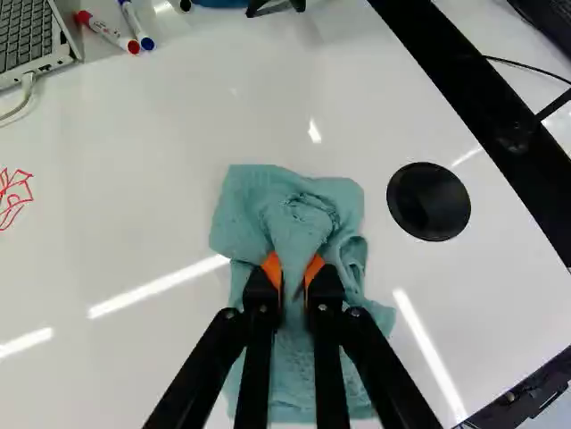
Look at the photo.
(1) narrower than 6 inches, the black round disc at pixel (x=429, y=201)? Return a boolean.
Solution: true
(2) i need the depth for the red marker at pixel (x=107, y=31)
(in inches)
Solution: about 10.7 inches
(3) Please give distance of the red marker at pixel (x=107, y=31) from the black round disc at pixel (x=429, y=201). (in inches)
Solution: about 18.1 inches
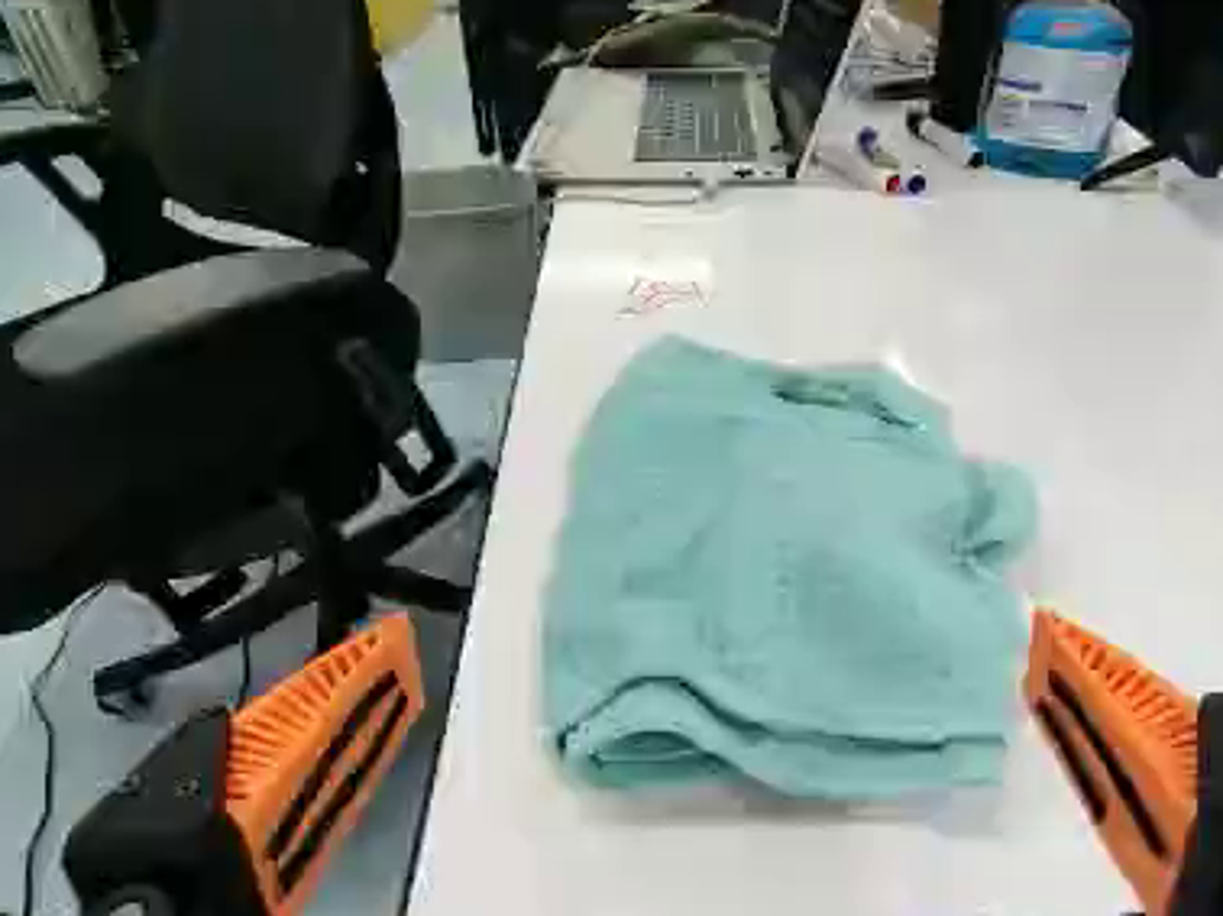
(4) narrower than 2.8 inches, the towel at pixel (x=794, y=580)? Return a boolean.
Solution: false
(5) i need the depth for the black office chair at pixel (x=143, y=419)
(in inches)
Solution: about 28.4 inches
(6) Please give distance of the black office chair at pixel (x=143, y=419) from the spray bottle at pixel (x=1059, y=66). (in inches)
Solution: about 33.7 inches
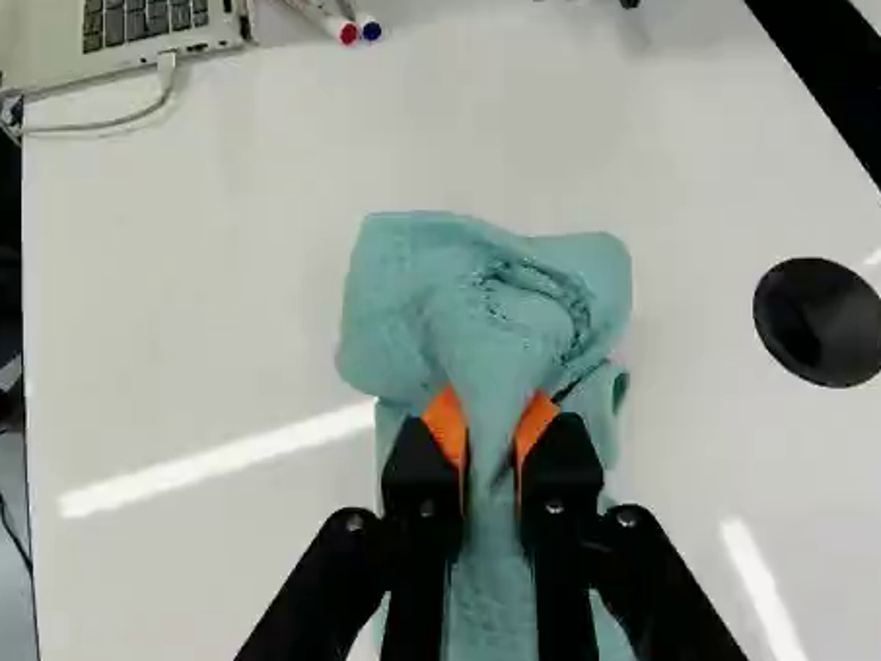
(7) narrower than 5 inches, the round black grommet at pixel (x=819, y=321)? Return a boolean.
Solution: true
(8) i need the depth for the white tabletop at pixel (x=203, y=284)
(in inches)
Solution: about 12.1 inches
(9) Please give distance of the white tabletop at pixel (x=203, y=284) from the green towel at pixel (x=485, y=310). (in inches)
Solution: about 9.7 inches
